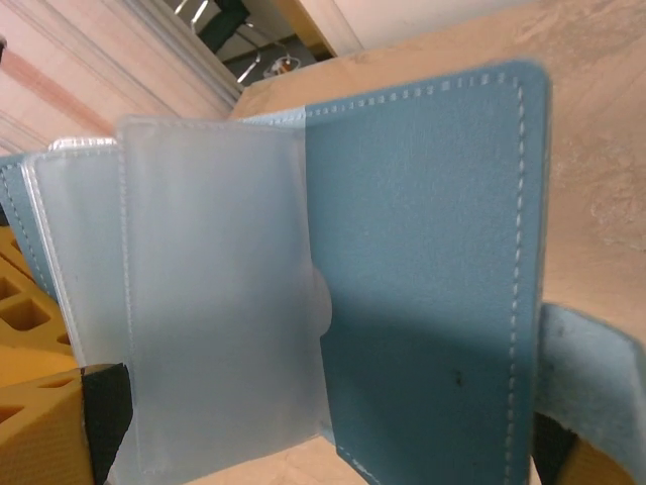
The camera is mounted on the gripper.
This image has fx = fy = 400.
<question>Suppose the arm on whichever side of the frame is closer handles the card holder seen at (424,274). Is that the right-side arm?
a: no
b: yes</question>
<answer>b</answer>
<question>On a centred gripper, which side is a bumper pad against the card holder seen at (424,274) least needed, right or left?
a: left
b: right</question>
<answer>a</answer>
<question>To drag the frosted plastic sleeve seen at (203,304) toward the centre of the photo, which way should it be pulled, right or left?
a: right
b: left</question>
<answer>a</answer>
